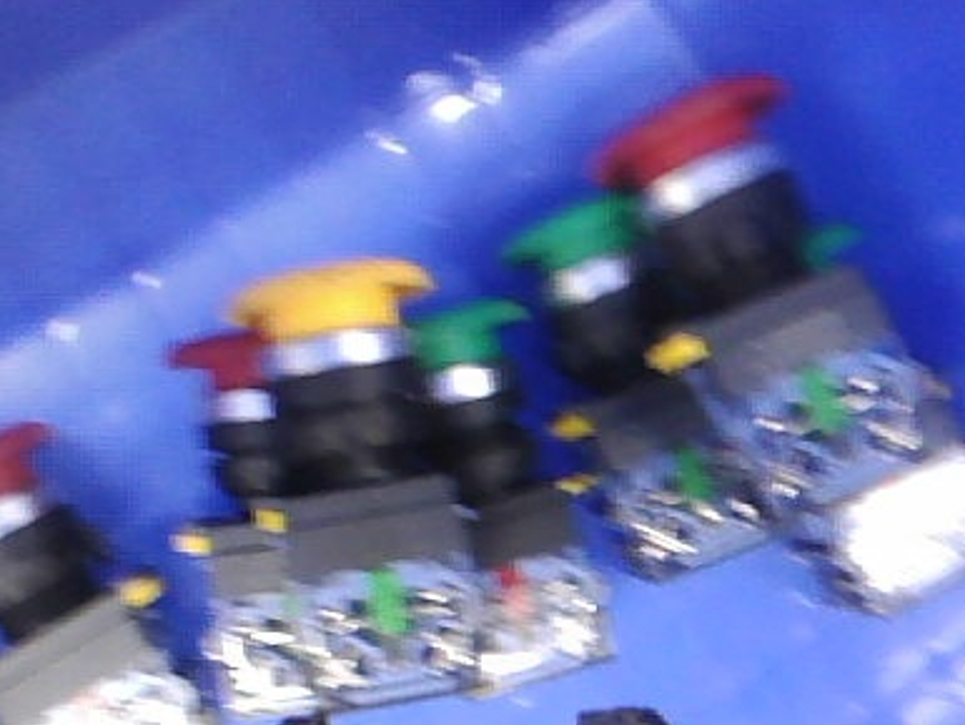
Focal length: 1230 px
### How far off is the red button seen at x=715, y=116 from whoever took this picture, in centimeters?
22.2cm

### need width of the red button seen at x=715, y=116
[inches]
0.4in

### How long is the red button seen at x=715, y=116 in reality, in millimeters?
38mm

